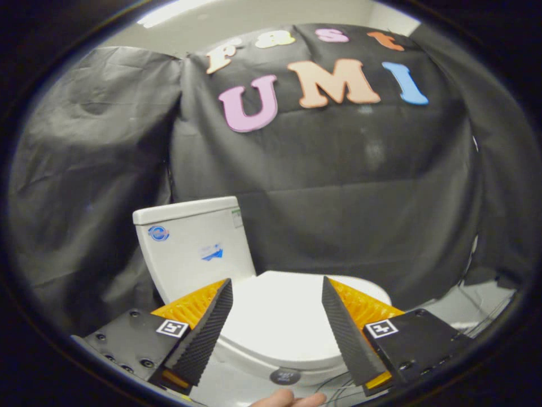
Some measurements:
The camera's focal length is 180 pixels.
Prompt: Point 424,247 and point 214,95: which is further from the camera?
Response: Point 214,95.

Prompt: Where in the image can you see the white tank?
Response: 194,246

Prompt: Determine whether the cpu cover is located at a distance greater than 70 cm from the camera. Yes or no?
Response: No cpu cover in view, so I can't say.

